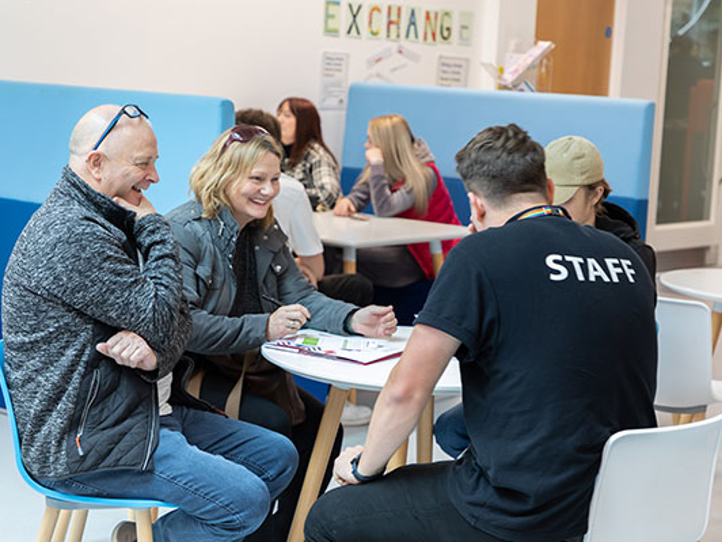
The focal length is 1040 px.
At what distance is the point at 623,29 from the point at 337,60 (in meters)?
2.81

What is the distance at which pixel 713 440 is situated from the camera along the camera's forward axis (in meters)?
2.00

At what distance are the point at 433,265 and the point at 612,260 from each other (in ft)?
9.57

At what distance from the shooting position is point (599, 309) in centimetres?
184

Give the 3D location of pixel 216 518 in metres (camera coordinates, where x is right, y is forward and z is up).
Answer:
(-0.30, 2.19, -0.52)

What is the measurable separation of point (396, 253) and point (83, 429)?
2.88 metres

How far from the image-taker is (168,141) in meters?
3.60

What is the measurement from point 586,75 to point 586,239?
6.47 metres

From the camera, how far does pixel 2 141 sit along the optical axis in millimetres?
4164

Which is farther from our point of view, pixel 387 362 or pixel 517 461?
pixel 387 362

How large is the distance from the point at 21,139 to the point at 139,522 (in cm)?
234

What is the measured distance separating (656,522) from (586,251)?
1.74ft

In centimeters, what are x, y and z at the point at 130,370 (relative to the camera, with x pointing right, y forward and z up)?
(-48, 215, -21)

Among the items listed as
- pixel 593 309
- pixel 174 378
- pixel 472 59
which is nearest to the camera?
pixel 593 309

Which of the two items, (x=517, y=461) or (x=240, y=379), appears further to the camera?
(x=240, y=379)

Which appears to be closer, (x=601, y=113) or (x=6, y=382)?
(x=6, y=382)

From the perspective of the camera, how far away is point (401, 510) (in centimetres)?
197

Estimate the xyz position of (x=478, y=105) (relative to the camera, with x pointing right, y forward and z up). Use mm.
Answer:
(593, 5254, 836)

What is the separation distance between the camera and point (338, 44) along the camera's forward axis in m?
6.42

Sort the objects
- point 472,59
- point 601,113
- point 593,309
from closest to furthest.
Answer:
1. point 593,309
2. point 601,113
3. point 472,59

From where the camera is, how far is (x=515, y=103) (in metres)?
5.04

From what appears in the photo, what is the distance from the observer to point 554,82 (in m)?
7.87

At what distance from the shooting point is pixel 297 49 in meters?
6.20
